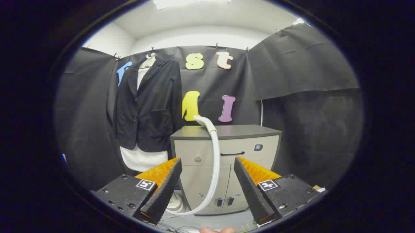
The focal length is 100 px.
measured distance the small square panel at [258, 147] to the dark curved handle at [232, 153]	133 mm
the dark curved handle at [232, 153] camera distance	445 mm
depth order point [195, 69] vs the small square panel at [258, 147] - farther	point [195, 69]
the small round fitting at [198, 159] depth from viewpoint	430 mm
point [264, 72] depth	797 mm
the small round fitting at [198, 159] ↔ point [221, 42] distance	1507 mm
